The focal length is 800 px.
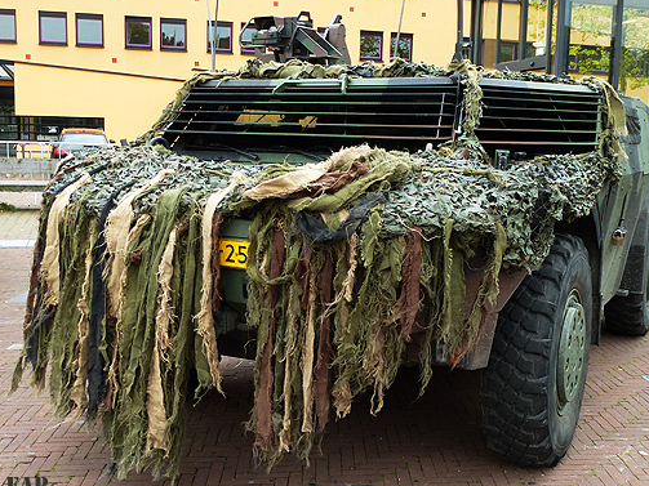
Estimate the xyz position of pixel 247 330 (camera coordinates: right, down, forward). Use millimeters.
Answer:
(-351, 399, 3645)

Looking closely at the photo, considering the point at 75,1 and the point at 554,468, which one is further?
the point at 75,1

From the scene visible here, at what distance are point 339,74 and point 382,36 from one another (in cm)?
2771

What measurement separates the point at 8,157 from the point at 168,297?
18210 millimetres

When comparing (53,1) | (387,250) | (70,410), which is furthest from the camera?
(53,1)

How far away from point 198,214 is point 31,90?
25.8 meters

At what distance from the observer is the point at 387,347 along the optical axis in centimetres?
327

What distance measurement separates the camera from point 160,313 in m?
3.44

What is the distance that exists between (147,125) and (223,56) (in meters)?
4.88

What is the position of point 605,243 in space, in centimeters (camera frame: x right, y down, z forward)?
(168, 0, 474)

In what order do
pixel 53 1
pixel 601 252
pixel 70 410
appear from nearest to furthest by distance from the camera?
pixel 70 410 < pixel 601 252 < pixel 53 1

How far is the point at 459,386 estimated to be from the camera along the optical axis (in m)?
5.34

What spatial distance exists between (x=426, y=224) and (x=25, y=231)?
11196 mm

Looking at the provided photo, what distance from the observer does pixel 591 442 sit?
4.40 meters

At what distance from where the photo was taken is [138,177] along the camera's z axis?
3.94 m

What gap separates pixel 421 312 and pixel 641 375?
10.0 feet

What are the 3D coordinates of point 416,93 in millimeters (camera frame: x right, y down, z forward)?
(533, -871, 4653)

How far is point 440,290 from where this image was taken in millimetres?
3265

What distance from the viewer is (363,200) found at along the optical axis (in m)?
3.24

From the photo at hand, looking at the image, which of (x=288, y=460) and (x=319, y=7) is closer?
(x=288, y=460)

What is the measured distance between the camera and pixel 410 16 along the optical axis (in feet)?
103

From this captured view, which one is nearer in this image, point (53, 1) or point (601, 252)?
point (601, 252)

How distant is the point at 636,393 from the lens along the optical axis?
17.3ft
